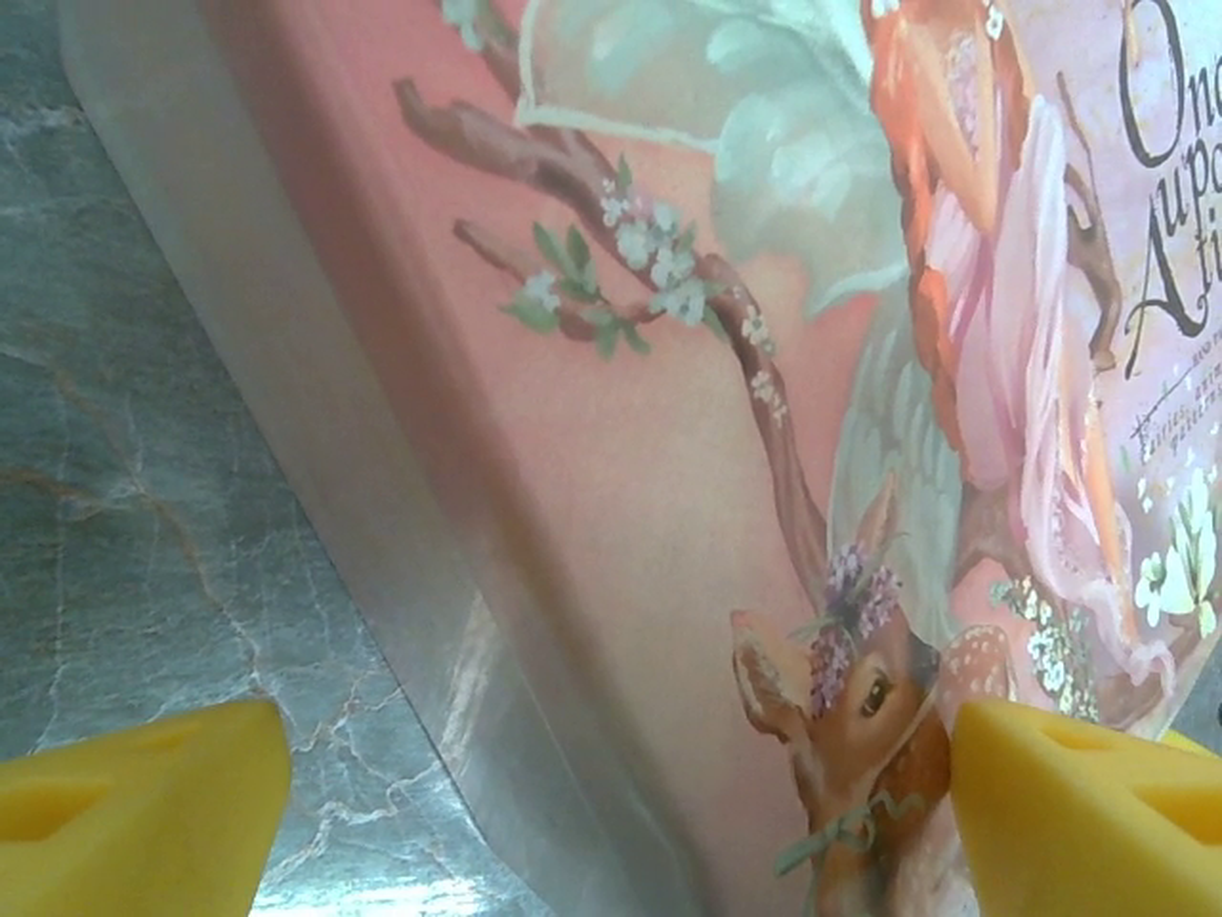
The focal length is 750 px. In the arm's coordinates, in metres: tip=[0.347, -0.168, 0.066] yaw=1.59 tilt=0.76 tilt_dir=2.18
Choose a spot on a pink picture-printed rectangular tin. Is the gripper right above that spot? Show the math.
Pink picture-printed rectangular tin: at (829, 411)
Spot straight below the gripper: (611, 738)
Error right in the image: about 0.014 m
Error up in the image: about 0.041 m
Image right, in the arm's axes = (cos(yaw), sin(yaw)) = (cos(1.59), sin(1.59)) = (-0.019, 1.000)
Image up, in the arm's axes = (-sin(yaw), cos(yaw)) = (-1.000, -0.019)
Move = error right * image right + error up * image up = 0.014 * (-0.019, 1.000) + 0.041 * (-1.000, -0.019) = (-0.041, 0.013) m
New position = tip + move = (0.347, -0.168) + (-0.041, 0.013) = (0.306, -0.155) m
Distance to move = sqrt((-0.041)^2 + 0.013^2) = 0.043 m
Lined up (within 0.02 m)? 0.043 >= 0.02, so no
